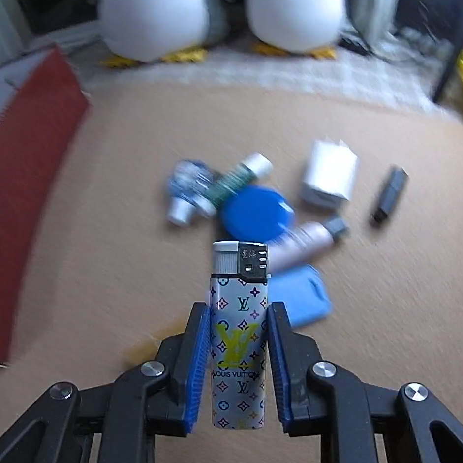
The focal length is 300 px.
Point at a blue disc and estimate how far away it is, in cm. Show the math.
Position in the image: (257, 216)
Edges: (219, 210), (293, 216)
Size in pixels = √((293 − 219)² + (216 − 210)²) = 74 px
Real size ≈ 5.4 cm
Distance = focal length × real size / size in pixels = 300 × 5.4 / 74 = 21.9 cm
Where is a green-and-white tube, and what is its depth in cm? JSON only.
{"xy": [236, 182], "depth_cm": 23.1}
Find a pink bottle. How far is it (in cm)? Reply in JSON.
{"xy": [310, 243], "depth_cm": 20.1}
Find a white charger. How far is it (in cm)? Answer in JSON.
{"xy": [328, 180], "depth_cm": 21.7}
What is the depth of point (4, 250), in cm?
19.8
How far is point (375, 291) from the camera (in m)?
0.199
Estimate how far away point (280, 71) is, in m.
0.324
